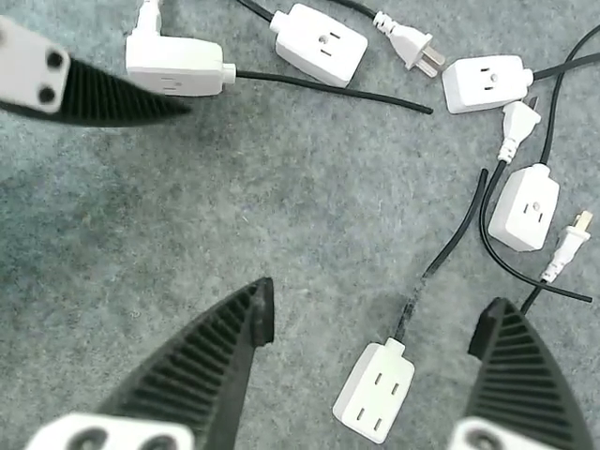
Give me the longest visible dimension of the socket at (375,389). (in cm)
5.7 centimeters.

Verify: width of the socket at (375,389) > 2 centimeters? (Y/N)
Y

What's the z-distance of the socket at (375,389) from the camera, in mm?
244 millimeters or so.

